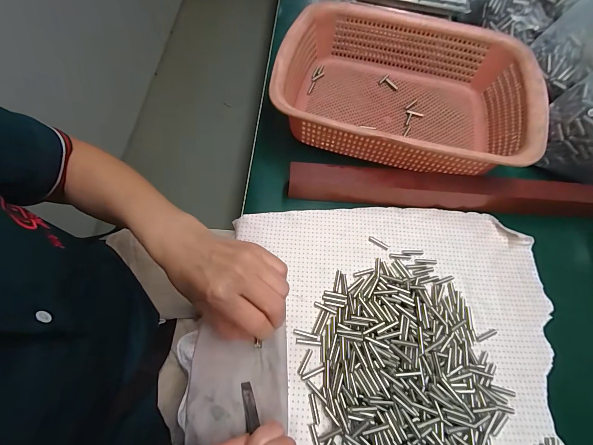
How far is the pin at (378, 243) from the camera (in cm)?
32.5
